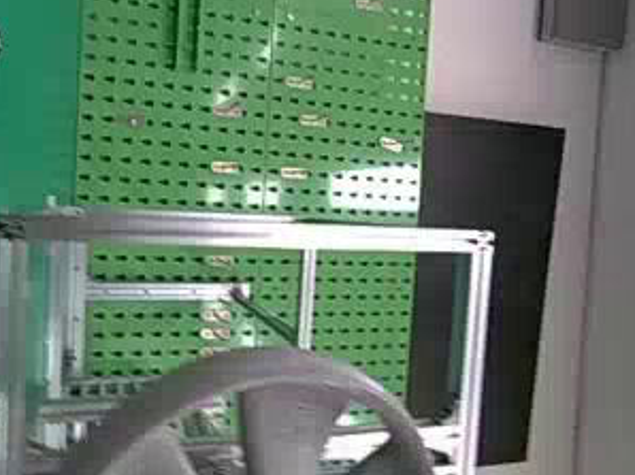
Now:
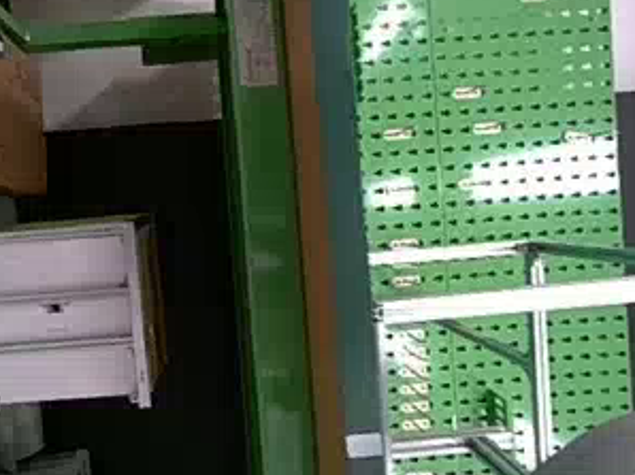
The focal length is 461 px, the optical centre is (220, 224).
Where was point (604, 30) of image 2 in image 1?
[422, 50]
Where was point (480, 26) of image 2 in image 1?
[319, 21]
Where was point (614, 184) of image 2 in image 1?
[415, 191]
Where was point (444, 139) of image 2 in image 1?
[273, 124]
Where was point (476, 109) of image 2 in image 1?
[305, 100]
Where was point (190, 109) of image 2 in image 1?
hidden
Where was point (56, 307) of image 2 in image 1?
out of view
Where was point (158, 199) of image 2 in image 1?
out of view
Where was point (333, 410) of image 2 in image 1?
out of view
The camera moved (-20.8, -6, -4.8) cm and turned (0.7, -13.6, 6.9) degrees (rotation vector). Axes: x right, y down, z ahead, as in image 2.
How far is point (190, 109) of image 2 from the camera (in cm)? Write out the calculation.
Match in image 1: hidden, so can't triangulate
Depth: about 135.5 cm
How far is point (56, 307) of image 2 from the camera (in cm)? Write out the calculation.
Match in image 1: out of view, so can't triangulate
Depth: about 88.4 cm
